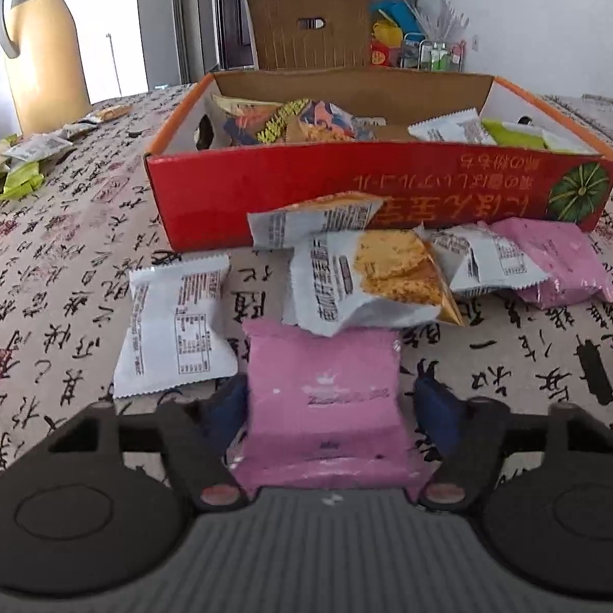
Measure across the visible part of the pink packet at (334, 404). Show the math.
True size ≈ 5.3 cm
Endpoints: (249, 404), (397, 404)
Size in pixels = 397 - 249 = 148 px
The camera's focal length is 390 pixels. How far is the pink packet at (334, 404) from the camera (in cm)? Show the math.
Depth = focal length * true size / size in pixels = 390 * 5.3 / 148 = 14.0 cm
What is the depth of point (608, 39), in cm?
71.0
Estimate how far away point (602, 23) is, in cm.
70.8
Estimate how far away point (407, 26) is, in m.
2.116
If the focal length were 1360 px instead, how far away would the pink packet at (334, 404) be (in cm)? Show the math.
Depth = focal length * true size / size in pixels = 1360 * 5.3 / 148 = 48.7 cm
